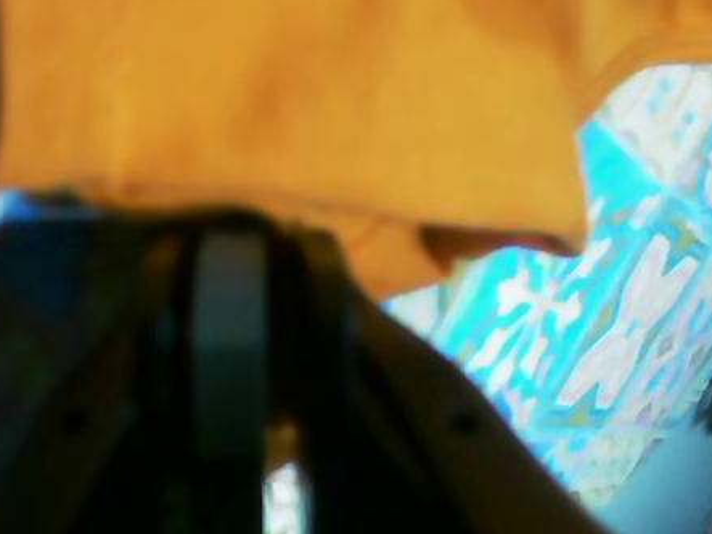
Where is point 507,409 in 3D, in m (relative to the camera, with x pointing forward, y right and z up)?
(0.254, 0.042, -0.041)

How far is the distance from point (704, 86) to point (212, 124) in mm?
189

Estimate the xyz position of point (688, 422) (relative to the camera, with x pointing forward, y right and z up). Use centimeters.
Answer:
(45.7, 16.4, -7.9)

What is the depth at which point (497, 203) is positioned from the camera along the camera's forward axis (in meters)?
0.13

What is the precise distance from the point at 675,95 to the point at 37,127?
0.19 metres

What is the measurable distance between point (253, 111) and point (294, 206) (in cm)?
1.4

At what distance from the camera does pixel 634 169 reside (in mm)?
246

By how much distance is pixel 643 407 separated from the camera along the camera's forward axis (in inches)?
14.81

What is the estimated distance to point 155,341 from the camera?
9.1 cm

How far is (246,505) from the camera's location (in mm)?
93

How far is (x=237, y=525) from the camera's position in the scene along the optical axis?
94 mm

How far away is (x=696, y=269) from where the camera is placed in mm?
339

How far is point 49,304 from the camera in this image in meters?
0.10

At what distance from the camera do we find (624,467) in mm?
400

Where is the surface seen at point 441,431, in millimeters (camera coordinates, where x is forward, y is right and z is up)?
(80, 7, -15)

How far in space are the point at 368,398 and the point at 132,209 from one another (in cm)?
3.8

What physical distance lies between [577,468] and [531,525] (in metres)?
0.29
